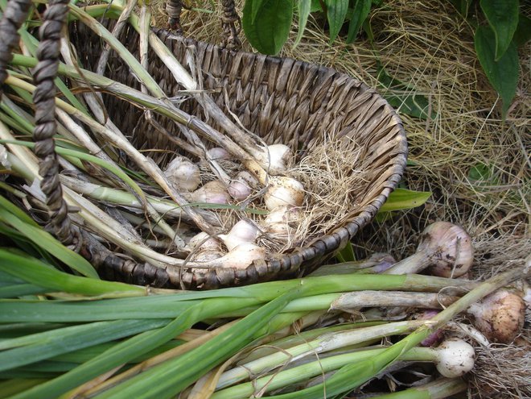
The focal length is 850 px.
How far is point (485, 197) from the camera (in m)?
0.995
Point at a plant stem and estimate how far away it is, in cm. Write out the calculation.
Pixel: (314, 348)
Edge pixels: (220, 377), (421, 321)
Apparent size = √((421 − 220)² + (377 − 321)²) = 209 px
Actual size ≈ 18.4 cm
Depth = focal length × actual size / apparent size = 850 × 18.4 / 209 = 74.8 cm
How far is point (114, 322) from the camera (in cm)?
66.6
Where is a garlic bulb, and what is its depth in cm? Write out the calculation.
Pixel: (439, 252)
Edge pixels: (384, 272), (471, 241)
Apparent size = √((471 − 384)² + (272 − 241)²) = 92 px
Actual size ≈ 9.5 cm
Depth = focal length × actual size / apparent size = 850 × 9.5 / 92 = 87.8 cm
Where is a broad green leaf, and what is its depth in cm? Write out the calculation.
Pixel: (499, 68)
Edge pixels: (481, 27), (510, 104)
Apparent size = √((510 − 481)² + (104 − 27)²) = 82 px
Actual size ≈ 9.3 cm
Depth = focal length × actual size / apparent size = 850 × 9.3 / 82 = 96.4 cm
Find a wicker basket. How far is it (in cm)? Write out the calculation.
Pixel: (271, 118)
Edge pixels: (85, 67), (399, 176)
Apparent size = √((399 − 85)² + (176 − 67)²) = 332 px
Actual size ≈ 37.5 cm
Depth = focal length × actual size / apparent size = 850 × 37.5 / 332 = 96.0 cm
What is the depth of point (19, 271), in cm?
65.2
